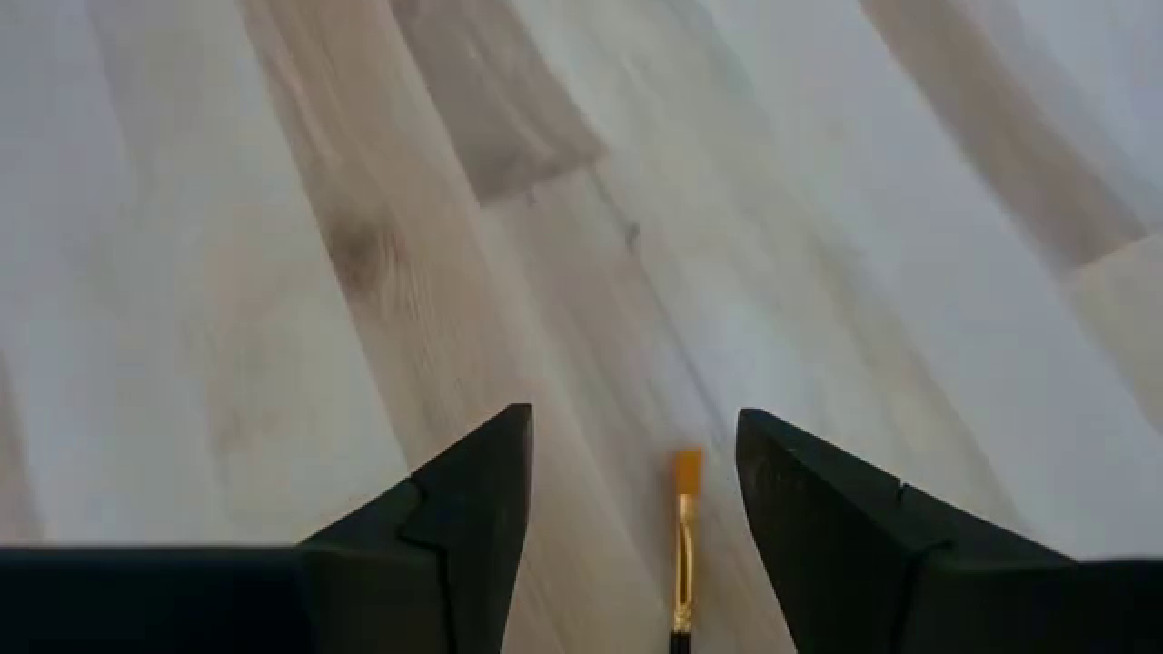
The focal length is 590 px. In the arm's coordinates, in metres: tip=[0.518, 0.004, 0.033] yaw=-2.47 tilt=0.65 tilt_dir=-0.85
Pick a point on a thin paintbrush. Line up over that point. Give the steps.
Thin paintbrush: pixel (687, 462)
Going straight down, the gripper lands at: (630, 452)
Error right in the picture ≈ 0.015 m
Error up in the picture ≈ -0.003 m
Picture right, in the arm's axes = (cos(yaw), sin(yaw)) = (cos(-2.47), sin(-2.47)) = (-0.783, -0.622)
Picture up, in the arm's axes = (-sin(yaw), cos(yaw)) = (0.622, -0.783)
Move = error right · picture right + error up · picture up = 0.015 · (-0.783, -0.622) + (-0.003) · (0.622, -0.783) = (-0.014, -0.007) m
Target = tip + move = (0.518, 0.004) + (-0.014, -0.007) = (0.504, -0.003) m
Distance to move = √((-0.014)² + (-0.007)²) = 0.016 m
Already lined up (within 0.02 m)? 0.016 < 0.02, so yes
